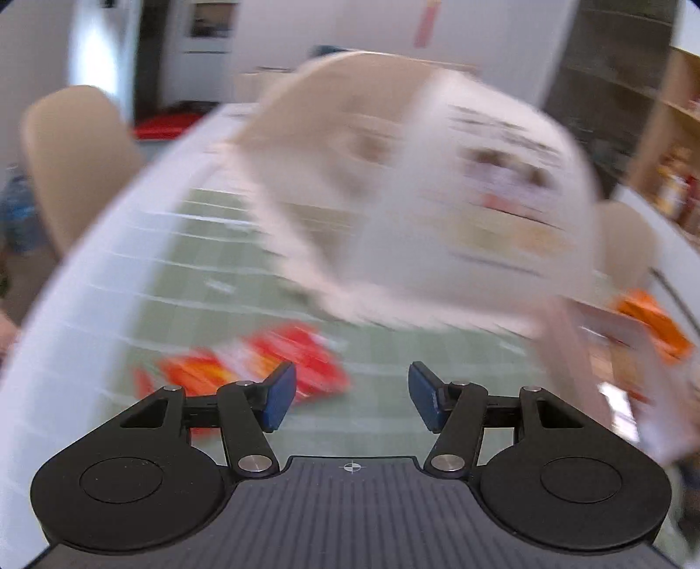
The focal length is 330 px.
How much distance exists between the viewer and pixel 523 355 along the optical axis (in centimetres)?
31.4

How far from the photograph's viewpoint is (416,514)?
47mm

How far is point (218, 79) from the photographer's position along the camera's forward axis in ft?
9.412

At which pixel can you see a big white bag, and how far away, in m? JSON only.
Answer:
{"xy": [438, 197], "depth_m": 0.310}

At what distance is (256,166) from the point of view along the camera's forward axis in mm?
477

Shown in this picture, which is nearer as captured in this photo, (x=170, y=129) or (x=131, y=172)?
(x=131, y=172)

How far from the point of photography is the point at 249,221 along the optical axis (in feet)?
1.229

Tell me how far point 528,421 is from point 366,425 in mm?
171

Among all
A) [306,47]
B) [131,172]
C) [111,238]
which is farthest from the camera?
[306,47]

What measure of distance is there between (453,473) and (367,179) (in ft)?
1.504

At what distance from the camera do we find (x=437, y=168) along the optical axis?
0.998ft

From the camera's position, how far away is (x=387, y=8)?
4.007 ft

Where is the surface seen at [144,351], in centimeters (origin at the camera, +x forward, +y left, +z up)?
(21.7, 16.2, -4.9)

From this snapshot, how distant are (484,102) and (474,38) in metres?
1.636

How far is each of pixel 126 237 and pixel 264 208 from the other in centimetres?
17.7

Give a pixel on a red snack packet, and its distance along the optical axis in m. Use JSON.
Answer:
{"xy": [254, 362], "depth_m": 0.226}

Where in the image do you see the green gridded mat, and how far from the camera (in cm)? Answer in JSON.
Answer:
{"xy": [210, 263], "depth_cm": 30.7}

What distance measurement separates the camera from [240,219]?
0.377 m

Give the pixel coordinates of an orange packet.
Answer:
[657,323]

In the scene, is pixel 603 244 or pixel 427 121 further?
pixel 603 244

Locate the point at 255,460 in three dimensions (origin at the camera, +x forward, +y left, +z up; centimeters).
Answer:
(6.1, 2.0, -3.6)
